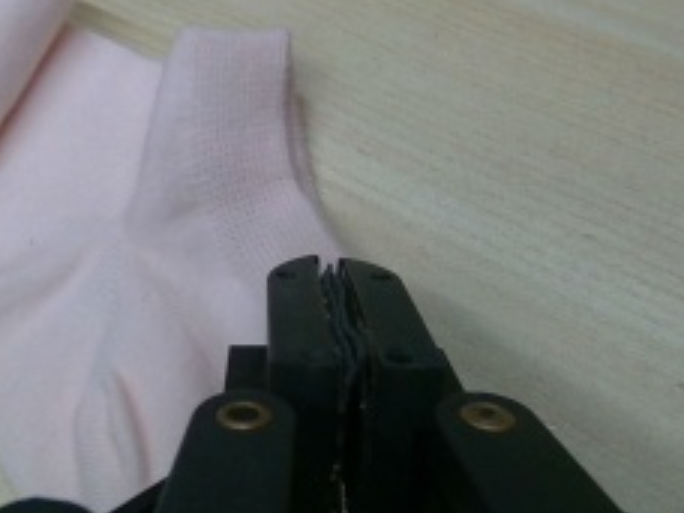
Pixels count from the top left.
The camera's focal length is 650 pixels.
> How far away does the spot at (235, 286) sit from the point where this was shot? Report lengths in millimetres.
100 millimetres
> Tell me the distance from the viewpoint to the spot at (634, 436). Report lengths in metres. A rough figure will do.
0.11 metres
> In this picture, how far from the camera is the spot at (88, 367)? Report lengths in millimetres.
102 millimetres
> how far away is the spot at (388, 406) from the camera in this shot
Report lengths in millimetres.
72 millimetres
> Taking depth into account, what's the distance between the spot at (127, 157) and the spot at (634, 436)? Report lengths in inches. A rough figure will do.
4 inches
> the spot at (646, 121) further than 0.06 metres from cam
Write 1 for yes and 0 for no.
1
